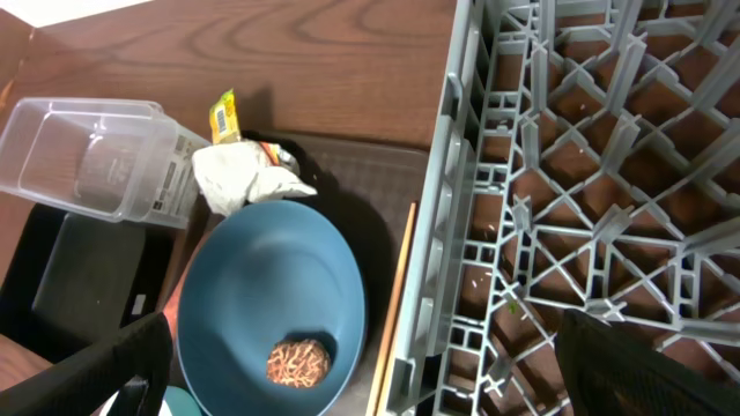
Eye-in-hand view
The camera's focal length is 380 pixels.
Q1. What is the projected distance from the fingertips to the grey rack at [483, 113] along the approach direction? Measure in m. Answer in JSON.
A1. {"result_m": 0.260}

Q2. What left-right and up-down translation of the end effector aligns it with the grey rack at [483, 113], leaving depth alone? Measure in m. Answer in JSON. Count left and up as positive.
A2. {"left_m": -0.101, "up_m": 0.009}

